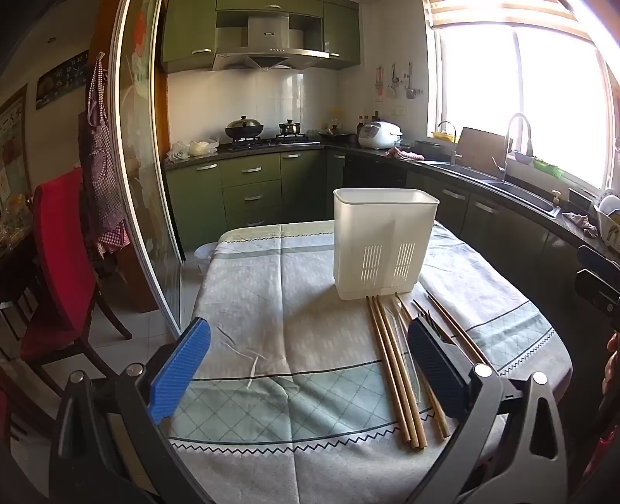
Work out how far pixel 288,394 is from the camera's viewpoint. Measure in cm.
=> 23 centimetres
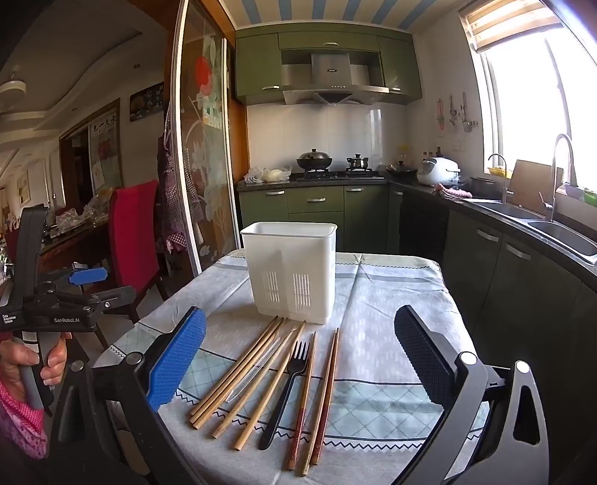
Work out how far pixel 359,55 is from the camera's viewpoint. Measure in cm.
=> 165 centimetres
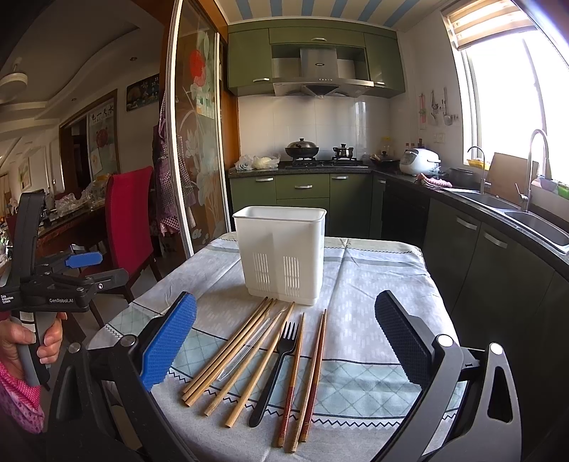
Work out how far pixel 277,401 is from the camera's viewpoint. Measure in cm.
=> 20 centimetres
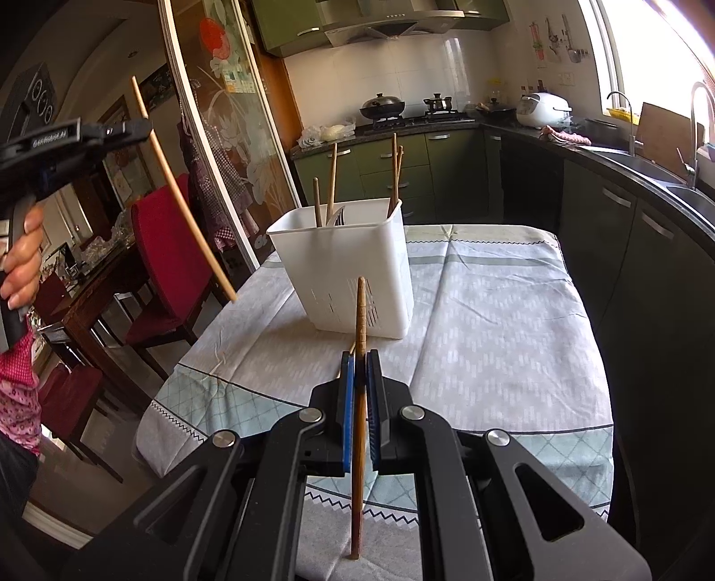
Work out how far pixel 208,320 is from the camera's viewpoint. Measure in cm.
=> 182 centimetres
